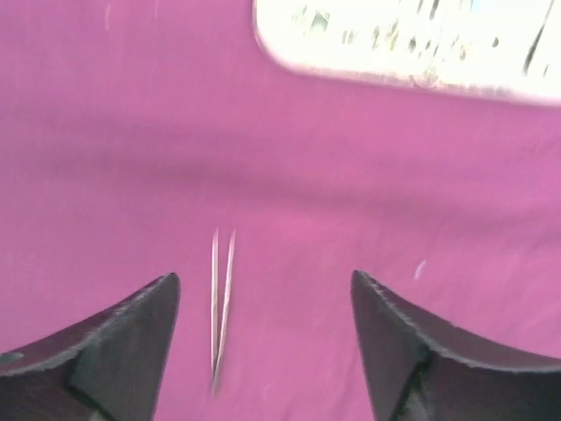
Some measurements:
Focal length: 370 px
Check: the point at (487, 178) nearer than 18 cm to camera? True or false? false
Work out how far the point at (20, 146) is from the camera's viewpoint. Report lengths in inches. 10.1 in
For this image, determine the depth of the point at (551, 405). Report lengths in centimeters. 4.5 cm
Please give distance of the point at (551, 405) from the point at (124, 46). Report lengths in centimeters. 27.6 cm
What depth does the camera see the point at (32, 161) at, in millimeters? 260 mm
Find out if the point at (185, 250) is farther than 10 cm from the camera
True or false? true
